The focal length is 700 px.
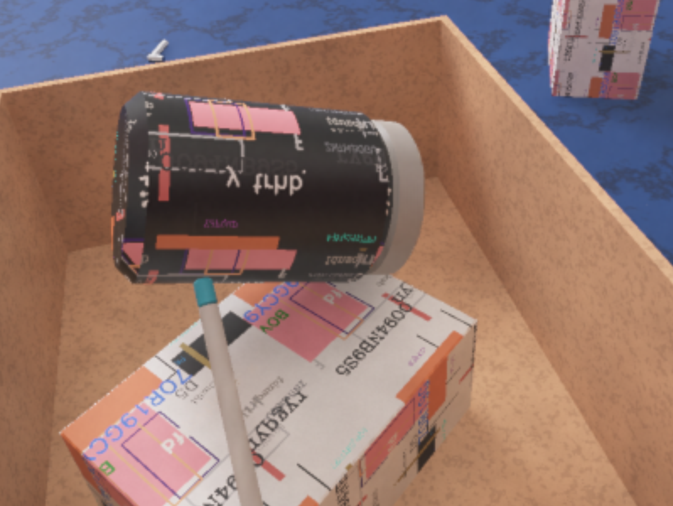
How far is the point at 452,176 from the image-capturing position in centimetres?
45.3

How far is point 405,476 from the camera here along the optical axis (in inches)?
12.39

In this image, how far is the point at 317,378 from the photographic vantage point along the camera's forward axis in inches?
11.44

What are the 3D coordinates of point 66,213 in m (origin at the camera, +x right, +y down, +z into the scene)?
(-0.166, -0.025, 0.436)

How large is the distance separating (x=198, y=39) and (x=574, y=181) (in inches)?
19.18

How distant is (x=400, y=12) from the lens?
69.7cm

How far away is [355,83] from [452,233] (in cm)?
11.2

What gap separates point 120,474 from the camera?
0.872 feet

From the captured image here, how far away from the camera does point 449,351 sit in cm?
29.6

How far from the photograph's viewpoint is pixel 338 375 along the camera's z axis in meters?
0.291

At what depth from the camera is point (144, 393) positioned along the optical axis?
291 millimetres

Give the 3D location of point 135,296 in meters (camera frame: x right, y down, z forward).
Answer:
(-0.119, 0.025, 0.423)

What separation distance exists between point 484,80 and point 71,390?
0.270m

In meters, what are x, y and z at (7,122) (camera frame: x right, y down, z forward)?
(-0.177, -0.071, 0.378)

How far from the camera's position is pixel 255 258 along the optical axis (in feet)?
0.889
